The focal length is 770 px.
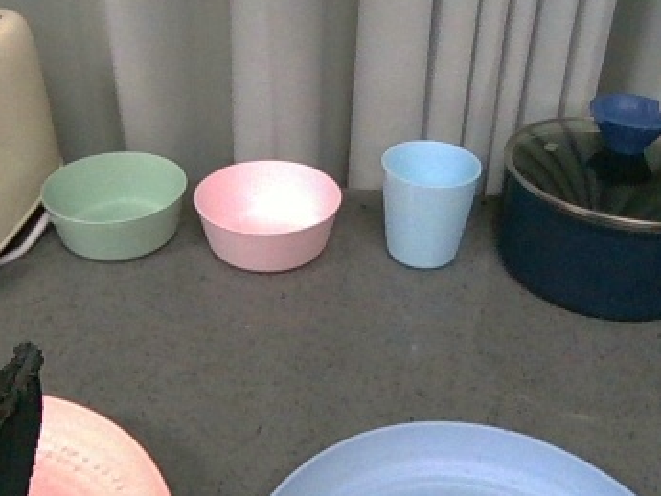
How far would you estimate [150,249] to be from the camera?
0.600 metres

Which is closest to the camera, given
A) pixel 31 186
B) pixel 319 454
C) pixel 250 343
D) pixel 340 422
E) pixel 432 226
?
pixel 319 454

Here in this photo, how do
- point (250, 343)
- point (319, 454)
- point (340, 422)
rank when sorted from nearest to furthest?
point (319, 454) < point (340, 422) < point (250, 343)

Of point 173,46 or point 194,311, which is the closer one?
point 194,311

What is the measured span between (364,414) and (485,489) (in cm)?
8.6

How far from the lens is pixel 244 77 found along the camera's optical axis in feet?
2.130

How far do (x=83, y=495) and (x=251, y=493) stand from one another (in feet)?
0.293

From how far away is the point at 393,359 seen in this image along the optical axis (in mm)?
514

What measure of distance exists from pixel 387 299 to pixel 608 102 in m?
0.216

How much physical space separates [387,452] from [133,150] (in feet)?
1.315

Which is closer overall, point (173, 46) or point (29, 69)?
point (29, 69)

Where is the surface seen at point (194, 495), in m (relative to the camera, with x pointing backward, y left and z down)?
(-0.418, 0.074, 0.134)

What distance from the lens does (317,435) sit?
45.6cm

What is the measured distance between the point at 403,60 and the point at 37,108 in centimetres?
30.8

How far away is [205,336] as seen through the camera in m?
0.527

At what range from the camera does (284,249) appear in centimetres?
57.1

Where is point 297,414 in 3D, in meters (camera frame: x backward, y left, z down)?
(-0.470, 0.020, 0.101)

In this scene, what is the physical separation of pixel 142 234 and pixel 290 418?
20.3 cm

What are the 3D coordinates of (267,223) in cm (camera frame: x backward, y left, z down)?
(-64.0, 5.4, -2.1)

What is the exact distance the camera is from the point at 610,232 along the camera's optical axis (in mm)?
518

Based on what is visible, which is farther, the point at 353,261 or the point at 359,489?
the point at 353,261

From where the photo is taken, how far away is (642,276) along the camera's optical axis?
0.533 metres

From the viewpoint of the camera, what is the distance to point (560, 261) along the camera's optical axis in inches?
21.64
